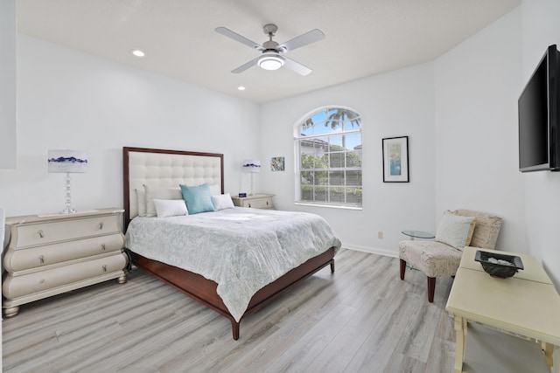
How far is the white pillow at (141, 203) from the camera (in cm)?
353.5
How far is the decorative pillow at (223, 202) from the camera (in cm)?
409.2
